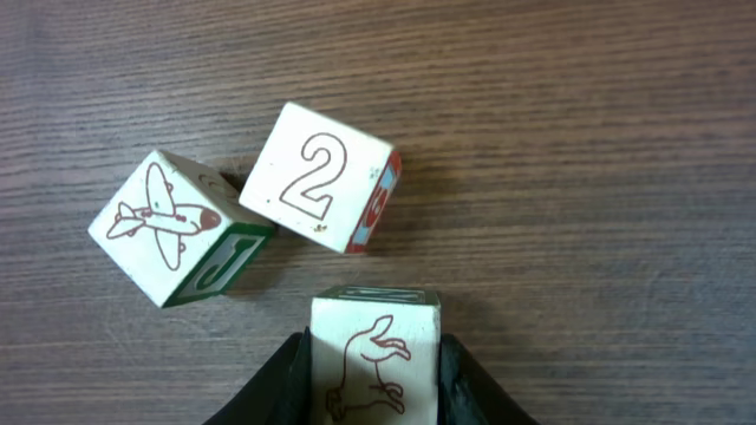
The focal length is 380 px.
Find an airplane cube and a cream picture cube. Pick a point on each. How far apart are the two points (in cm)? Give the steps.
Airplane cube: at (174, 229), depth ≈ 9.6 cm
Cream picture cube: at (376, 324), depth ≈ 8.6 cm
Offset in the image plane ≈ 5.5 cm
Depth offset = 9.6 - 8.6 = 1.0 cm
Total distance = √(offset in the image plane² + depth offset²) = √(5.5² + 1.0²) = 5.6 cm
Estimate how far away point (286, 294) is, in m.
0.121
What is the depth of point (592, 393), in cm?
10.7
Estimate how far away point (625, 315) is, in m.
0.109
